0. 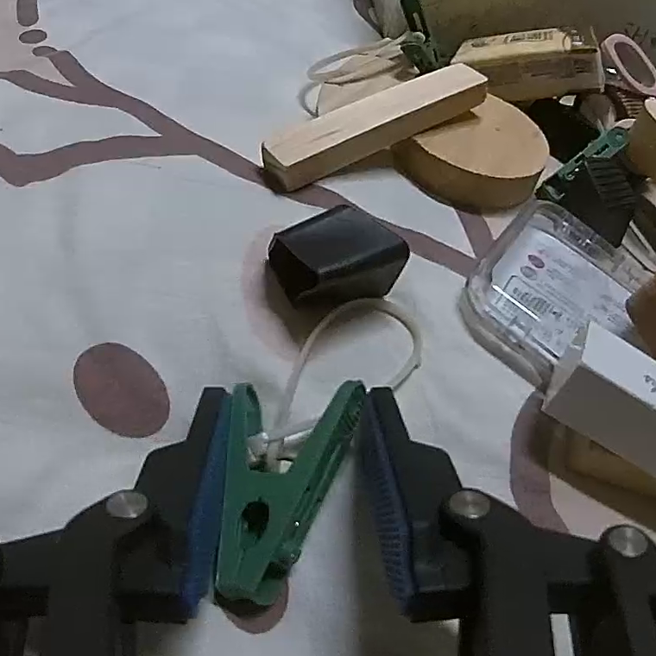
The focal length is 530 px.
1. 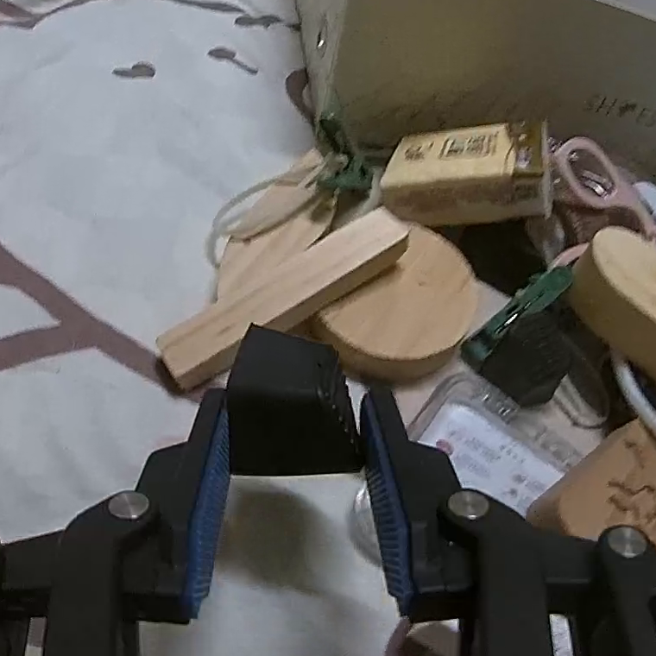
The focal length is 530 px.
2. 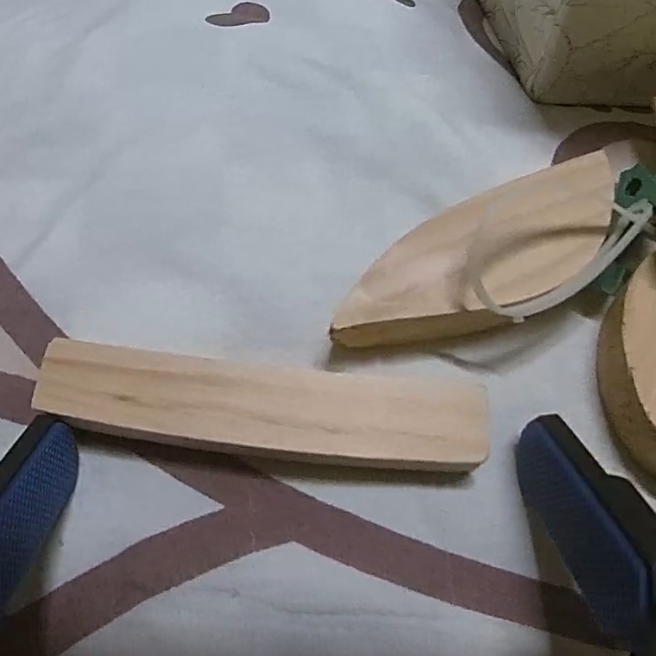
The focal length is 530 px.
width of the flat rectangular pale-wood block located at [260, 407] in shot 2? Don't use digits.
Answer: nineteen millimetres
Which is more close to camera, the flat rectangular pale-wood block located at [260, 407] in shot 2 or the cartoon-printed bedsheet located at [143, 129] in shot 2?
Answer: the flat rectangular pale-wood block
